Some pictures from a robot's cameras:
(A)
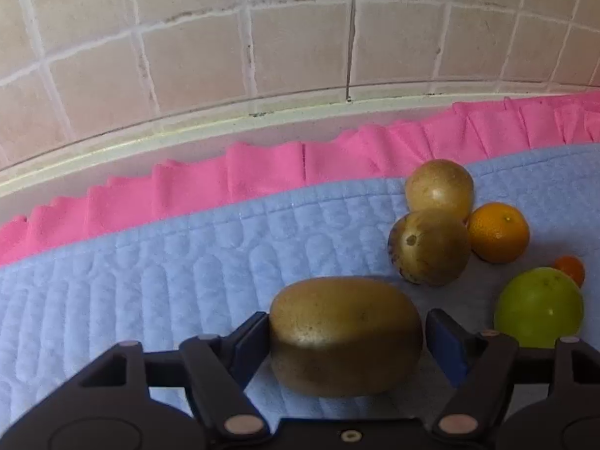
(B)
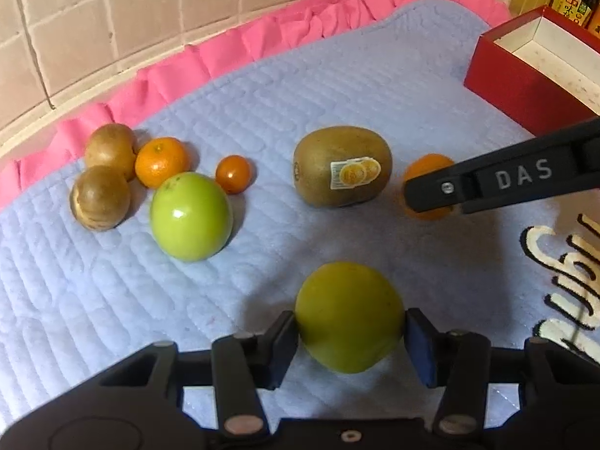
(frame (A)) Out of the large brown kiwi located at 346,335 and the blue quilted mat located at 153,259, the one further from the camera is the blue quilted mat.
